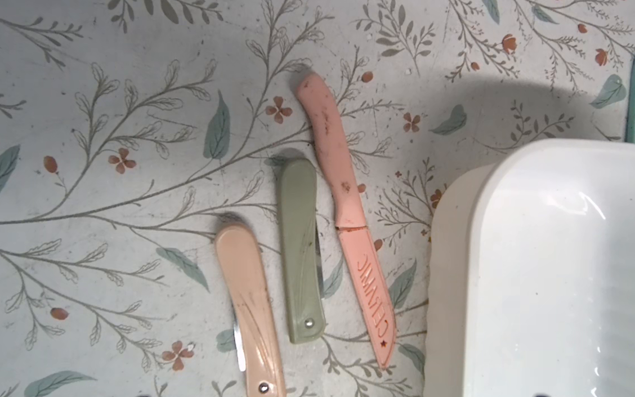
Quick one: depth of the spot at column 188, row 184?
=> about 216 millimetres
Let me know the depth of the spot at column 397, row 275.
=> about 239 millimetres
At what distance from the camera does the spot at column 202, row 261 appear?
=> about 218 millimetres
Checking: how far is the spot at column 183, row 349 from my camera right now?
=> about 217 millimetres
Tell me the distance from the viewpoint to the spot at column 380, row 282.
=> about 232 millimetres
distance from camera to the spot at column 219, row 283?
=> about 220 millimetres
From where this photo was taken, how far away is the spot at column 331, row 373?
=> about 232 millimetres
